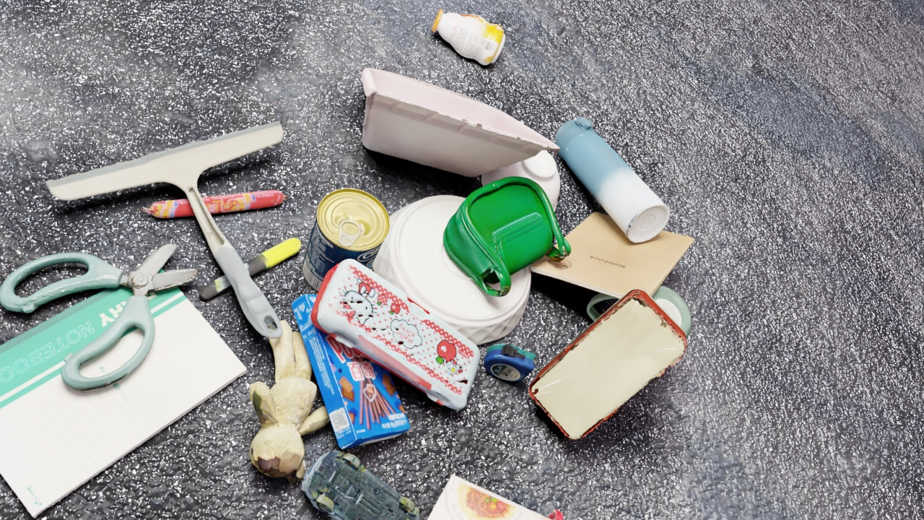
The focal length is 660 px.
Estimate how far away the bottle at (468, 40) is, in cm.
101.2
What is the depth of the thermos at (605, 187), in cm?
92.3
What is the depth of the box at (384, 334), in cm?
68.8
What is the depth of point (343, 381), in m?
0.66
